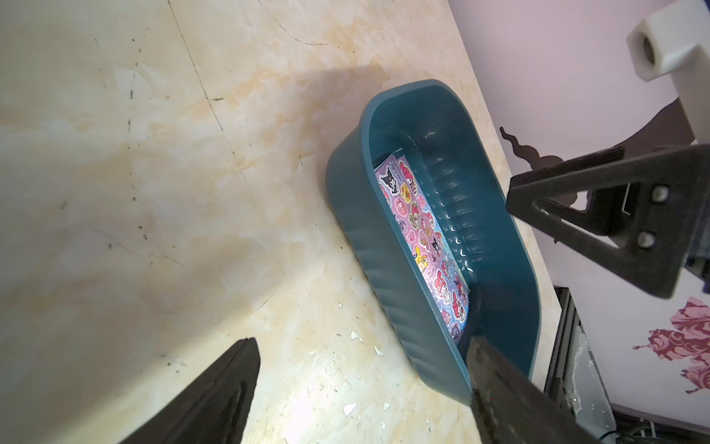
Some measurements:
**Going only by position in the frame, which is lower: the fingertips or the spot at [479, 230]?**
the fingertips

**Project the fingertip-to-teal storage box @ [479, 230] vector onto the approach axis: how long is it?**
roughly 18.7 centimetres

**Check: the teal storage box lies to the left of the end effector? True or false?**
false

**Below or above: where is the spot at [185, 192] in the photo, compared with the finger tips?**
above

